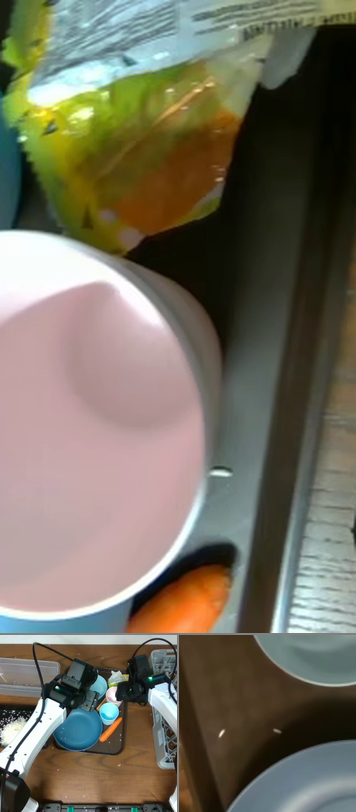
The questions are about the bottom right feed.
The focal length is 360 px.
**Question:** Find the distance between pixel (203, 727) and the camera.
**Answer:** Around 301 mm.

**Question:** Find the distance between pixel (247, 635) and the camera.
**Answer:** Around 295 mm.

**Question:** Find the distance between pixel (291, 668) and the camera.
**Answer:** Around 243 mm.

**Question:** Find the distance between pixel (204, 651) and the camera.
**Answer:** Around 304 mm.

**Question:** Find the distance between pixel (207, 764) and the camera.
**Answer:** Around 299 mm.

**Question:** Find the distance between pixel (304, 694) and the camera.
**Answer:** Around 280 mm.

